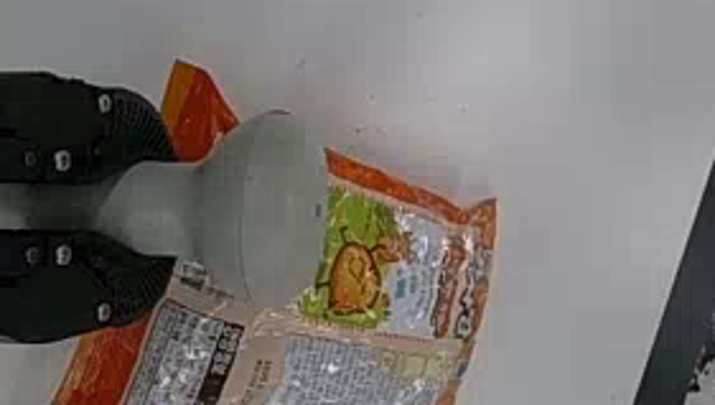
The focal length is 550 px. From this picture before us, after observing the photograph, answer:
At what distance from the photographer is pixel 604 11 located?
1.474 feet

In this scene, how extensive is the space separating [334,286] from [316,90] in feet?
0.394

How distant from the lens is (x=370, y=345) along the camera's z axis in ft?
0.950

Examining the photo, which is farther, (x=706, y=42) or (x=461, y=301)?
(x=706, y=42)

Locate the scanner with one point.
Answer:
[268, 207]

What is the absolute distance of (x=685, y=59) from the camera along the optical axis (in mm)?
512

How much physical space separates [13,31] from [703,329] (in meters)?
2.373

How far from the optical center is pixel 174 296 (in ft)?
0.804

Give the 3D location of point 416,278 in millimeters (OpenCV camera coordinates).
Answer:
(31, 41, 300)

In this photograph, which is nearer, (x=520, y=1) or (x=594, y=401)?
(x=520, y=1)

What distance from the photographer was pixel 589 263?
473 mm

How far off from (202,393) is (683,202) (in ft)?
1.597

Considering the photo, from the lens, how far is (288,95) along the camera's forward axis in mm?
315

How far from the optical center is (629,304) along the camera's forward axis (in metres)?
0.509

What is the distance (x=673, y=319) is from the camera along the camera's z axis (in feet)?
6.371

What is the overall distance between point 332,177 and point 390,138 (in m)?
0.088

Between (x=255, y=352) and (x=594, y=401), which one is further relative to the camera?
(x=594, y=401)

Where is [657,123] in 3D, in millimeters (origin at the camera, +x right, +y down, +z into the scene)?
(270, -71, 502)
